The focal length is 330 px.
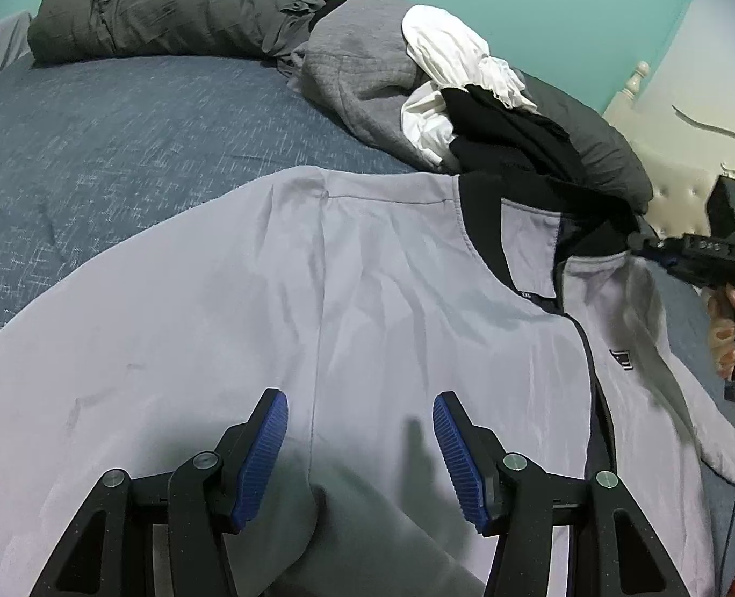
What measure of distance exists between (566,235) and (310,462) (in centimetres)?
30.2

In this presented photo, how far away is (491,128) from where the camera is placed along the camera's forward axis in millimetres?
334

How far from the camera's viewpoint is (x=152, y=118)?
0.256 meters

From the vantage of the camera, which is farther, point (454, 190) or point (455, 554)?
point (454, 190)

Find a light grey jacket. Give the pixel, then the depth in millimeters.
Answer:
[369,318], 171 millimeters

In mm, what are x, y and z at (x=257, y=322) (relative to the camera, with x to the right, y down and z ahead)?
(-51, 11, 149)

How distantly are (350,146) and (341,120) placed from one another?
0.215ft

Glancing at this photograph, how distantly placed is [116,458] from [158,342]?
56 mm

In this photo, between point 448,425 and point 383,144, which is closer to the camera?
point 448,425

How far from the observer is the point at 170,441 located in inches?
4.23

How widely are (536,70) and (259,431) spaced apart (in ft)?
4.169

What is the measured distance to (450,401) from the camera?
11.1cm

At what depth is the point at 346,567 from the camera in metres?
0.093

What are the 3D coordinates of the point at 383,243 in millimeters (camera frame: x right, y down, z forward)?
(11, -35, 212)

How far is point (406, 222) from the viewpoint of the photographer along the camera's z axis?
0.237 metres

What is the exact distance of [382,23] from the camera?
34.3 centimetres

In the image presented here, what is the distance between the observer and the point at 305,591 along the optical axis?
3.38 inches

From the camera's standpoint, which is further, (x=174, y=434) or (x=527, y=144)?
(x=527, y=144)
